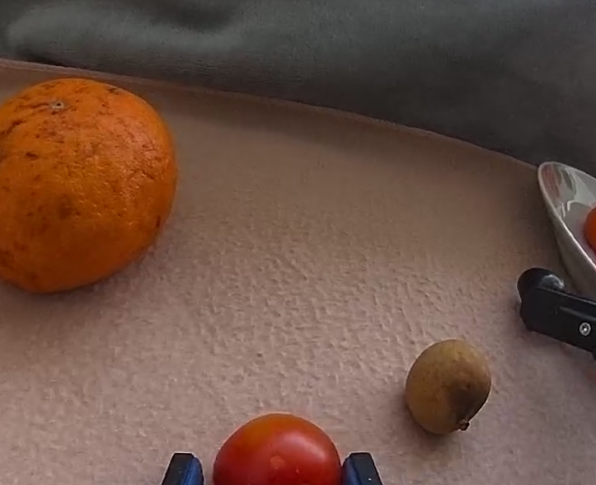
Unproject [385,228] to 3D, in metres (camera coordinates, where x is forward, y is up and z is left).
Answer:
(0.229, 0.007, -0.040)

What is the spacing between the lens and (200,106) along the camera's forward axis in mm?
253

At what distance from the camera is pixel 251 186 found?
21.8cm

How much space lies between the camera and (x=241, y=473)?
0.100 m

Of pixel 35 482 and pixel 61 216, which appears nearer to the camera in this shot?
pixel 35 482

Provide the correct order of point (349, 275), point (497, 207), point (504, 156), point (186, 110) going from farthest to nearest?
point (504, 156)
point (497, 207)
point (186, 110)
point (349, 275)

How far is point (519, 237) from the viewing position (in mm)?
271

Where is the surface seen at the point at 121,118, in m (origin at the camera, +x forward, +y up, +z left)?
(0.137, 0.037, 0.050)

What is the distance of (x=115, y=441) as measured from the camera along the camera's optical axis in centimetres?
11.5

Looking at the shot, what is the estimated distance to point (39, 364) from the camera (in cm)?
12.4

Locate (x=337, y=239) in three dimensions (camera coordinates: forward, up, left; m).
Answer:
(0.210, 0.001, -0.016)

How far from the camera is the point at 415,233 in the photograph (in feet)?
0.770

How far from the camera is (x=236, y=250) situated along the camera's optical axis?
0.185m

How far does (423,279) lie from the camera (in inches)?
8.29

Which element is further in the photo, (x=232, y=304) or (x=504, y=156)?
(x=504, y=156)

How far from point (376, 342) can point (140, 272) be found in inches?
3.32

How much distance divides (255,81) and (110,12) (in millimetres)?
83

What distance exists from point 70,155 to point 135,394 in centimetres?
6.7

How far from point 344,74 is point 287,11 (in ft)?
0.145

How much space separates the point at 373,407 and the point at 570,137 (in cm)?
26.9

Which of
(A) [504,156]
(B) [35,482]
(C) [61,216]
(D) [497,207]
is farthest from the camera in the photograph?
(A) [504,156]

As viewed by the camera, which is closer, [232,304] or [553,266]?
[232,304]

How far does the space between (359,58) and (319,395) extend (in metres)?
0.174
